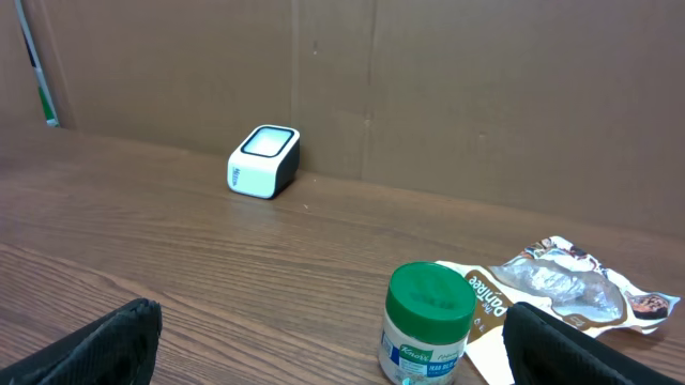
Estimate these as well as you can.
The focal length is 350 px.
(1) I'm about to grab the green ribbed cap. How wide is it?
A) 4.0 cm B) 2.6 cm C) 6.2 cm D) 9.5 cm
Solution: C
